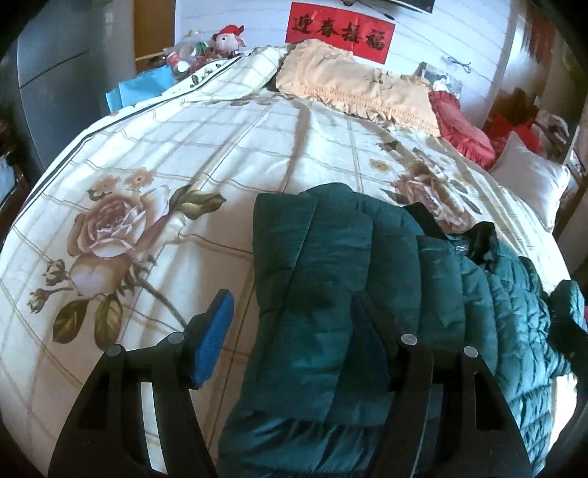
<question>Could you work out the distance between the spot at pixel column 335, row 85 and the spot at pixel column 276, row 382? (Unit: mm)</question>
<answer>Close to 858mm.</answer>
<question>Does the spot at pixel column 262, row 103 lie farther from the camera than the spot at pixel column 174, row 196? Answer yes or no.</question>
<answer>yes</answer>
<question>depth from camera for the spot at pixel column 424, row 215
(Unit: mm)</question>
<answer>241mm, roughly.</answer>
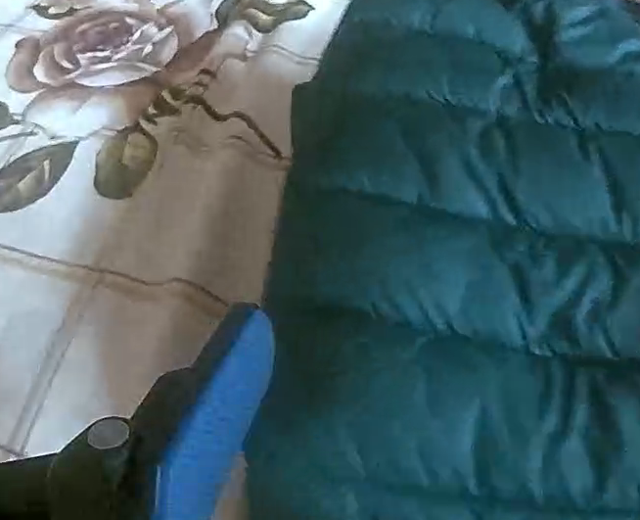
<question>Could you work out the distance between the spot at pixel column 529, row 197 and the spot at pixel column 168, row 321? (Unit: mm)</question>
<answer>Close to 160mm.</answer>
<question>Does the spot at pixel column 529, row 197 lie farther from the camera than the spot at pixel column 144, row 441? Answer yes or no.</question>
<answer>yes</answer>
<question>depth from camera for the spot at pixel column 168, row 321
(Unit: mm)</question>
<answer>258mm, roughly.</answer>
